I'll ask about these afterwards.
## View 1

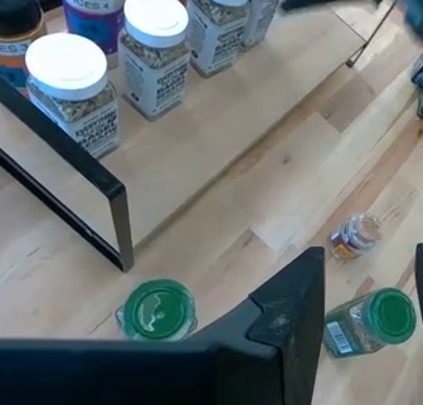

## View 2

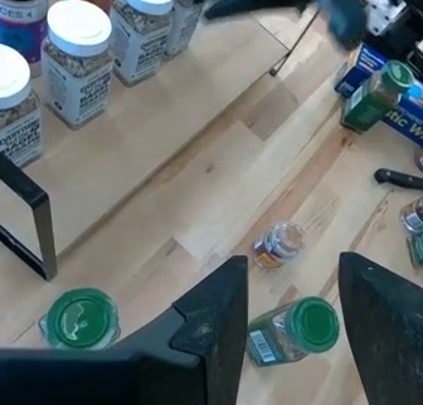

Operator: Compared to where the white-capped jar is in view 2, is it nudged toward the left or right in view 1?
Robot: right
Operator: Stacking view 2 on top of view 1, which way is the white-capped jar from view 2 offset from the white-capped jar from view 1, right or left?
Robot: left
